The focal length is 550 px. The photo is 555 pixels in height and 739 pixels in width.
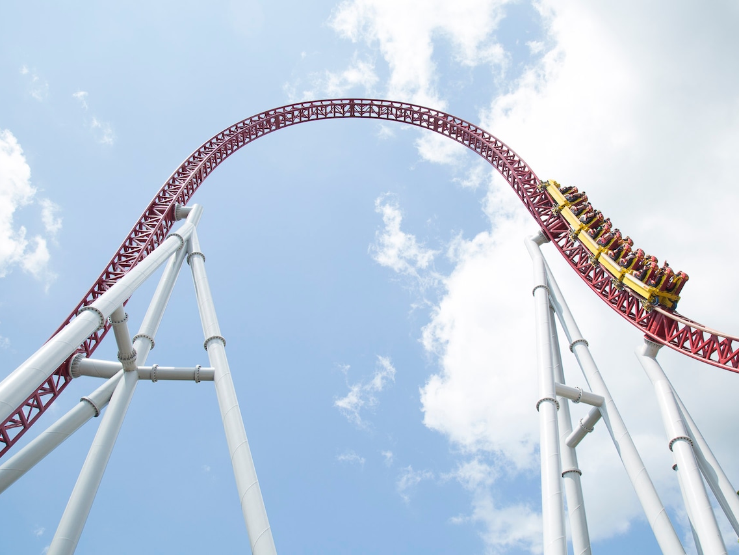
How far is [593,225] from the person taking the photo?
12702mm

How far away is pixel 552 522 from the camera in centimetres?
714

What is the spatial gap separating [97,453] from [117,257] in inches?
192

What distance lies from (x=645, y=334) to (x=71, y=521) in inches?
388

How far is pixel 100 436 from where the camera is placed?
8.19 m

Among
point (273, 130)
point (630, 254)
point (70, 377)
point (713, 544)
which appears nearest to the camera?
point (713, 544)

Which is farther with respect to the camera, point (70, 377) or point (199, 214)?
point (199, 214)

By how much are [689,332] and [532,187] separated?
6.91 metres

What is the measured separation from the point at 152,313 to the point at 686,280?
10.2m

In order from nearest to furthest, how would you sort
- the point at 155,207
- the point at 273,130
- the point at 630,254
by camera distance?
the point at 630,254
the point at 155,207
the point at 273,130

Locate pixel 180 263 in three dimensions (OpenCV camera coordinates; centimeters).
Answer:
(-391, -29, 1141)

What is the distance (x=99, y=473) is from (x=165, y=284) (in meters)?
3.92

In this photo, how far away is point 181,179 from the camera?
14.7m

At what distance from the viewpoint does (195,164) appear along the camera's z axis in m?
15.6

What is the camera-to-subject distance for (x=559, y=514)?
23.7ft

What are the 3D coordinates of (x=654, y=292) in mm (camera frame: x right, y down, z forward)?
(5459, 284, 10337)

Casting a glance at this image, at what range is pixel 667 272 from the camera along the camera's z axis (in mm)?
10385

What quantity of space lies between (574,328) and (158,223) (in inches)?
371

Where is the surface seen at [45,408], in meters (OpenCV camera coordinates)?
(-5.32, 2.15, 9.12)

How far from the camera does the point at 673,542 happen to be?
23.5 ft

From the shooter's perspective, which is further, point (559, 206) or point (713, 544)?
point (559, 206)

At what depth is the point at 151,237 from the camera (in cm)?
1244

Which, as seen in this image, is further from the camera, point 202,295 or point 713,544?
point 202,295
